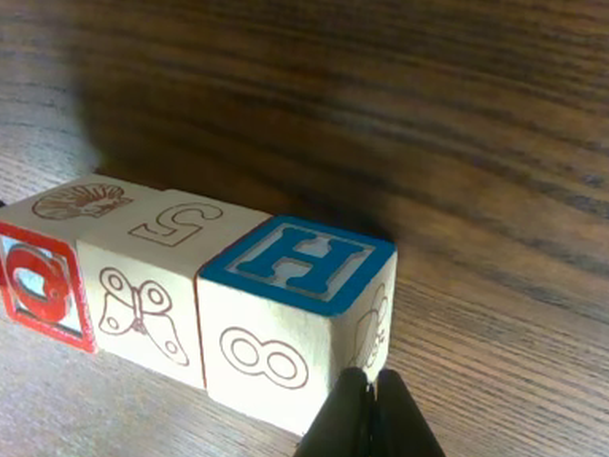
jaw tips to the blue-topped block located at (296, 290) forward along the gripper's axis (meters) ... 0.007
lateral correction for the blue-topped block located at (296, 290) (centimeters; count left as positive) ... +1.3
